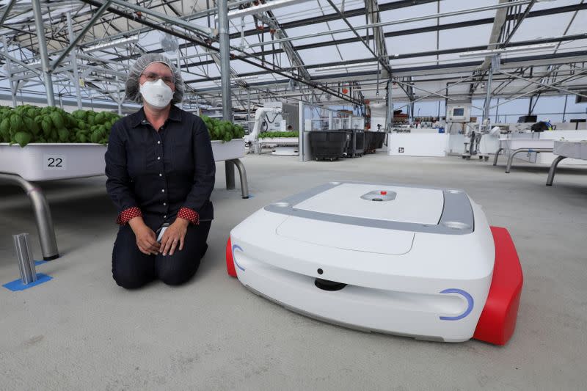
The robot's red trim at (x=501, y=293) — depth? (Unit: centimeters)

138.7 centimeters.

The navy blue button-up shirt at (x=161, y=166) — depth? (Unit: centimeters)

199.2 centimeters.

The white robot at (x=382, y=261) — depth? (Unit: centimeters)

140.0 centimeters.

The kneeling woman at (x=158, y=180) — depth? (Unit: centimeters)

202.2 centimeters.

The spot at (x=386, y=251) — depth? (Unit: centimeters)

143.5 centimeters.

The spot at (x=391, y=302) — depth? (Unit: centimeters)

141.9 centimeters.

